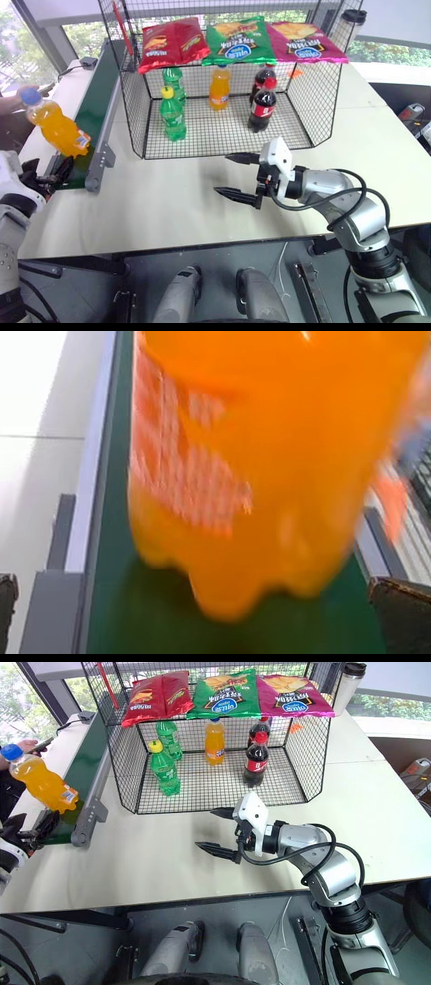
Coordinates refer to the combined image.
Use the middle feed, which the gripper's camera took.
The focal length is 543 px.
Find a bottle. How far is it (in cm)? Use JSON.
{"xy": [282, 409], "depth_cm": 10.3}
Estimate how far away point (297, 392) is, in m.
0.101
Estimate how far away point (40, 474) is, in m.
0.332
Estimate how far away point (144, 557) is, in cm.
16.0
